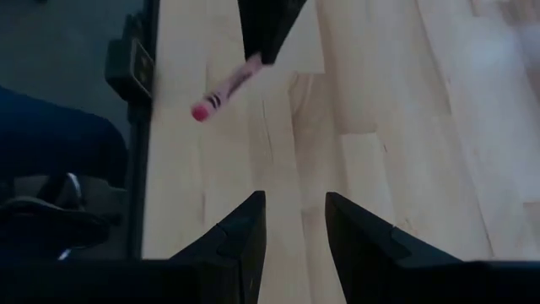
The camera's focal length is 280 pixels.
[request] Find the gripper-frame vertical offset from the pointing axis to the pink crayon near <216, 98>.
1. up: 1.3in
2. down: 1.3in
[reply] 1
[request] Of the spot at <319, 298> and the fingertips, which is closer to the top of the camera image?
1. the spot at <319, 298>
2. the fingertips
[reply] 2
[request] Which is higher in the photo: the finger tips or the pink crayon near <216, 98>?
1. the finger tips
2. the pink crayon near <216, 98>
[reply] 2
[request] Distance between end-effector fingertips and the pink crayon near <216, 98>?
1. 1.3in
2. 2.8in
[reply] 2
